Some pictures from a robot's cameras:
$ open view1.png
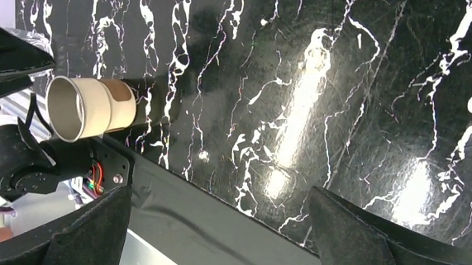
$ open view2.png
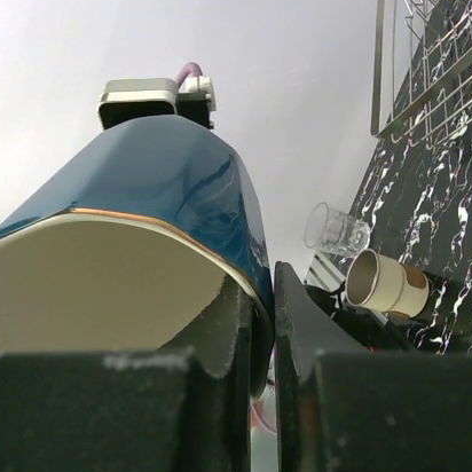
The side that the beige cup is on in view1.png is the left.
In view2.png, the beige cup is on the right.
